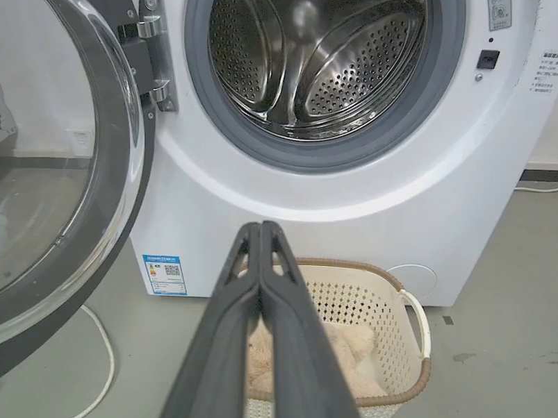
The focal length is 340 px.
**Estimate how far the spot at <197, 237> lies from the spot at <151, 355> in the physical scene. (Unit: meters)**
0.236 meters

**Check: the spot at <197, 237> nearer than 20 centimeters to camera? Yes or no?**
No

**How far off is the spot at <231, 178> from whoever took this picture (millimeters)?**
Approximately 529 millimeters.

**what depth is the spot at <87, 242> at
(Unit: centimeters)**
32.7 centimeters, roughly.

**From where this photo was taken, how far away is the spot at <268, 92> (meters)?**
It's 0.817 meters away.

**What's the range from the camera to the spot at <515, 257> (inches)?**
About 32.7 inches from the camera.

